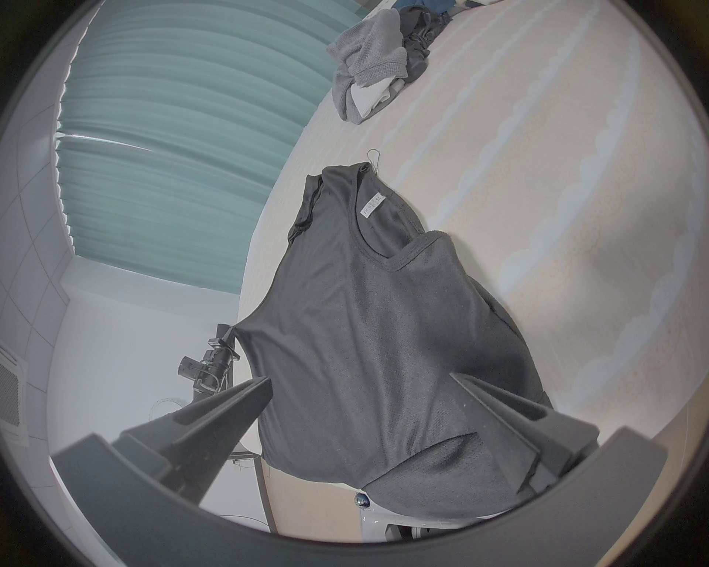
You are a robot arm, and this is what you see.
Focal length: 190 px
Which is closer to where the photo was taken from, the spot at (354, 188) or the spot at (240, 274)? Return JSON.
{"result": "spot at (354, 188)"}

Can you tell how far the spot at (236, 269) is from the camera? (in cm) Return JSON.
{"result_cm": 211.2}

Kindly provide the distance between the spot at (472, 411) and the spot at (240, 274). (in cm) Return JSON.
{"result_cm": 259.5}

